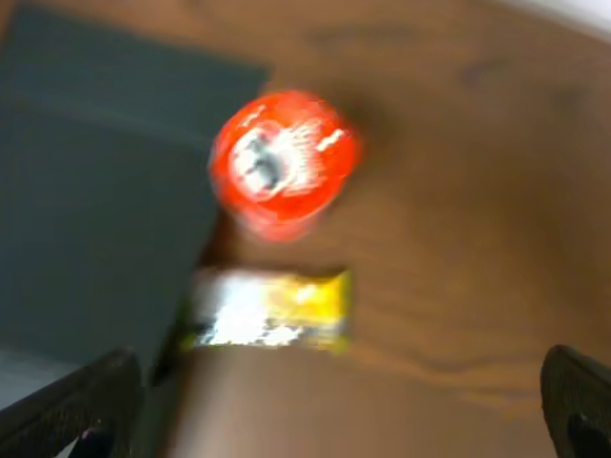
Q: distance from camera to the surface at (x=536, y=98)?
A: 347 millimetres.
Q: distance from camera to the surface at (x=275, y=139)?
A: 230 millimetres.
Q: distance from camera to the surface at (x=12, y=71)?
A: 325 millimetres.
